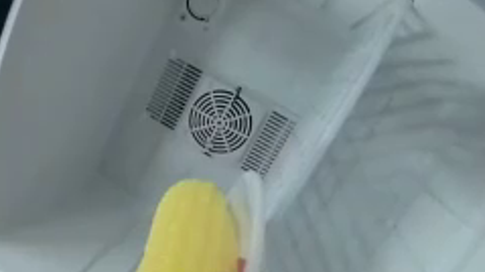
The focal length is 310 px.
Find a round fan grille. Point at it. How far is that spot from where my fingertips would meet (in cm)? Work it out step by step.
Where the fingertips would meet: at (221, 268), depth ≈ 10.7 cm
Round fan grille: at (220, 120), depth ≈ 38.8 cm
Ahead = object depth - fingertip depth = 38.8 - 10.7 = 28.1 cm
Right of the fingertips ≈ -1.9 cm
Down from the fingertips ≈ -5.7 cm
Straight-line distance = sqrt(ahead^2 + right^2 + down^2) = sqrt(28.1^2 + (-1.9)^2 + (-5.7)^2) = 28.7 cm
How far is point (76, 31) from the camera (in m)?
0.249
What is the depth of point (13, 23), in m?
0.182
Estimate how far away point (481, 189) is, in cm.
24.0
